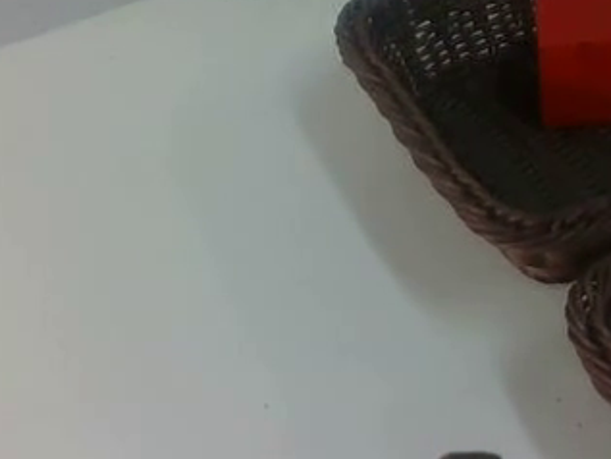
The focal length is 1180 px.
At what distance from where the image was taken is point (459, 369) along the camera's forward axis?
1.714 ft

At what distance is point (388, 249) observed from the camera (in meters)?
0.573

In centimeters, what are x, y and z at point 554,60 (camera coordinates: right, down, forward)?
(11.7, -8.0, 55.1)

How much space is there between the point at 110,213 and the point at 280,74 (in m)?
0.128

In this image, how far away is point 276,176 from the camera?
61.6 centimetres

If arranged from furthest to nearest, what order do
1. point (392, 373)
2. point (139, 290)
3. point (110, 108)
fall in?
point (110, 108)
point (139, 290)
point (392, 373)

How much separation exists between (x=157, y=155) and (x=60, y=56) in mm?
108

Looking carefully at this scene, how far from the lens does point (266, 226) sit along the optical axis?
0.594 m

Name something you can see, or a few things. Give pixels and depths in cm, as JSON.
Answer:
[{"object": "red cube", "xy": [590, 53], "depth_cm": 54.7}]

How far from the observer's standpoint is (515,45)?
62.2cm

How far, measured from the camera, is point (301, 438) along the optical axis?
511 millimetres

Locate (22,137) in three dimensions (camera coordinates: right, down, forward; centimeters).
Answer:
(-15.3, -5.0, 65.9)

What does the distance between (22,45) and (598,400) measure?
40.3 cm

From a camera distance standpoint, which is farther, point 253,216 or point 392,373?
point 253,216

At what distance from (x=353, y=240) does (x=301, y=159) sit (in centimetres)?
6.4

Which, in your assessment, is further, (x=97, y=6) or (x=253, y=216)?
(x=97, y=6)

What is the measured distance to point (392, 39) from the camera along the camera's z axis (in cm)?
59.4

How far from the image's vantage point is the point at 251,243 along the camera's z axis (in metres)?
0.587
